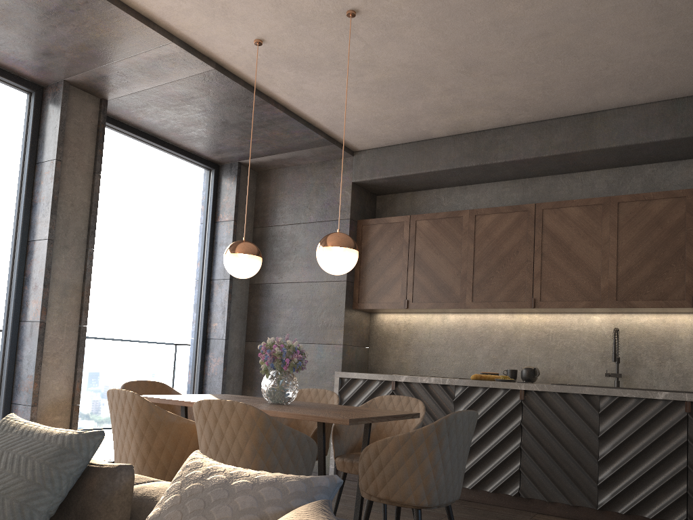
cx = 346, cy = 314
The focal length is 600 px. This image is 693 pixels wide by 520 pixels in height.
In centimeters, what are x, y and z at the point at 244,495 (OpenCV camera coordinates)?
(-25, 44, 147)

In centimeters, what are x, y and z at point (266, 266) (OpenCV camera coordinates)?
(-83, -50, 615)

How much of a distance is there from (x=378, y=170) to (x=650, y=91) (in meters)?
2.29

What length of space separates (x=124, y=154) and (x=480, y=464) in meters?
4.00

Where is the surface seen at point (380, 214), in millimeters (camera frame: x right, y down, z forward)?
(347, -1020, 6065)

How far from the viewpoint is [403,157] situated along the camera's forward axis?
5.43m

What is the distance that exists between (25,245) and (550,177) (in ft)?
14.1

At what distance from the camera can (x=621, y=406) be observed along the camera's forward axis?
4214 mm

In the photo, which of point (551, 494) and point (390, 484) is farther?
point (551, 494)

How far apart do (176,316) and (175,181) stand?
1294 millimetres

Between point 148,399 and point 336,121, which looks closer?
point 148,399

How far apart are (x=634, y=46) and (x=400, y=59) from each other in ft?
4.72

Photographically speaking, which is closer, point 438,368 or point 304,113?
point 304,113

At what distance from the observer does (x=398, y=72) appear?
414 centimetres

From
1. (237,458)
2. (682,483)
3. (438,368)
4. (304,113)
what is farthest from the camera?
(438,368)

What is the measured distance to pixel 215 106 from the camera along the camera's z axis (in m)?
4.76

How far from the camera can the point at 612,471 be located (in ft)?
13.7

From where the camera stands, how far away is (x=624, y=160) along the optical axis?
187 inches

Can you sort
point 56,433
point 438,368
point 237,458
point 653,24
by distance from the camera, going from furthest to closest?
point 438,368 → point 653,24 → point 237,458 → point 56,433

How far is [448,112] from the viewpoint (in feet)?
15.5

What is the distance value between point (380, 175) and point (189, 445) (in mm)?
3425

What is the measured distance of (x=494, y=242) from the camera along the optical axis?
16.6ft

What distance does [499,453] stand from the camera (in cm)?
463
